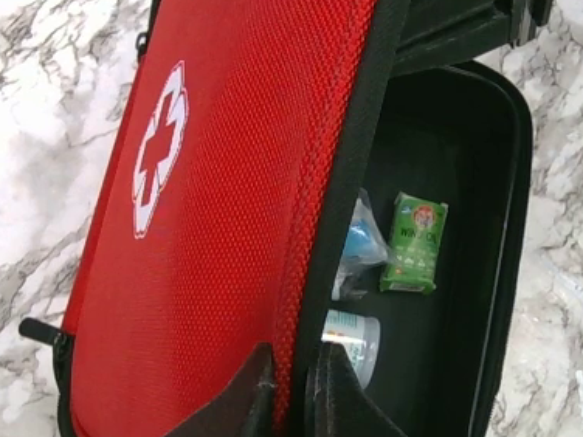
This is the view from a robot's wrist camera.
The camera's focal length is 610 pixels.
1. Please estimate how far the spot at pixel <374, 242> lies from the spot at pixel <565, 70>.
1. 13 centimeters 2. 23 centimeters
2
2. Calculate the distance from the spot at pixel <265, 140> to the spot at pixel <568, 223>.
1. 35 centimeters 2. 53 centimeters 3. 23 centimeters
1
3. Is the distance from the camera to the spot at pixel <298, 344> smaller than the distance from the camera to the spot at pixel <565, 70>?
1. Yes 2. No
1
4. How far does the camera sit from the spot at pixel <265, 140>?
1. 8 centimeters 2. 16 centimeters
2
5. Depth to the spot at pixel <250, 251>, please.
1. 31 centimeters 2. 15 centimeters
2
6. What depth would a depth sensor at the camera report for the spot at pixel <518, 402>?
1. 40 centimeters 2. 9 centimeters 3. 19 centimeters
1
